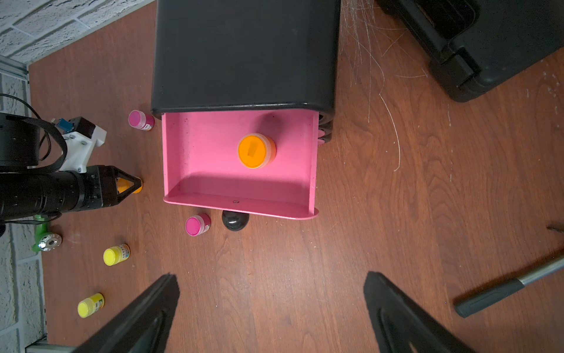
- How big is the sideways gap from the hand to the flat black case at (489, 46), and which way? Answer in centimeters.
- Right: 24.1 centimeters
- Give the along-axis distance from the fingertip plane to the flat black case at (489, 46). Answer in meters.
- 0.198 meters
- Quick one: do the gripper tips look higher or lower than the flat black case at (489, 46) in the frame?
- Lower
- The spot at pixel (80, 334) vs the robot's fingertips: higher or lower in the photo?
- Lower
